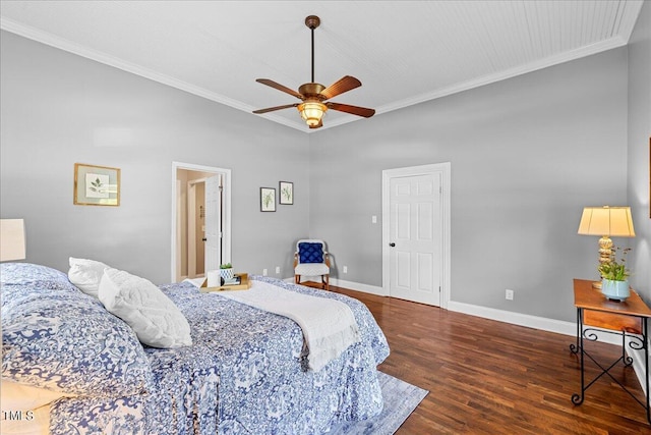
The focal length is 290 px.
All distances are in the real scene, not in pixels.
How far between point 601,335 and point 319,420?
3.14 metres

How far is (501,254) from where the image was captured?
357 centimetres

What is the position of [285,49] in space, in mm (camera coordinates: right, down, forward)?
(-425, -1773, 3061)

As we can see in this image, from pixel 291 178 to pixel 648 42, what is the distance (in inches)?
175

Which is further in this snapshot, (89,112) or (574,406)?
(89,112)

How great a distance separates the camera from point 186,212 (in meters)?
6.16

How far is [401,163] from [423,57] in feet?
5.17

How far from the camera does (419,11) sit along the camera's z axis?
8.22 ft

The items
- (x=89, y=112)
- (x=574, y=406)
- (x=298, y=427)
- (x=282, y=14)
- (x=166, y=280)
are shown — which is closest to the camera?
(x=298, y=427)

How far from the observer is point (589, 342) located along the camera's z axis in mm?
2977

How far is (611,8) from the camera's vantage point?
248 cm

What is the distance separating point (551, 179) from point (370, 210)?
7.96ft

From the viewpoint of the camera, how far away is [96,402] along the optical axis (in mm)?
1039

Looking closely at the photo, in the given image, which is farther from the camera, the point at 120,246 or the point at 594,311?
the point at 120,246

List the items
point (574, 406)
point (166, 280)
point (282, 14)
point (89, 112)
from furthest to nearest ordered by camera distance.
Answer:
point (166, 280)
point (89, 112)
point (282, 14)
point (574, 406)

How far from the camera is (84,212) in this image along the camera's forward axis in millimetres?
3057

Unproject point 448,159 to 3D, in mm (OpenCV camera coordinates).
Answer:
(1699, -804, 4016)

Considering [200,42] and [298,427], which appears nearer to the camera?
[298,427]

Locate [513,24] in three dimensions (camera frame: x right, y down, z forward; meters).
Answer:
(1.74, -1.78, 2.69)

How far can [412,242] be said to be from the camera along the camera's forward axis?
438 cm

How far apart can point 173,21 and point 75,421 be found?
301 centimetres

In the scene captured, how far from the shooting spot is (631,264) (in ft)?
9.00

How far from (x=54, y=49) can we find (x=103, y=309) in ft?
10.3
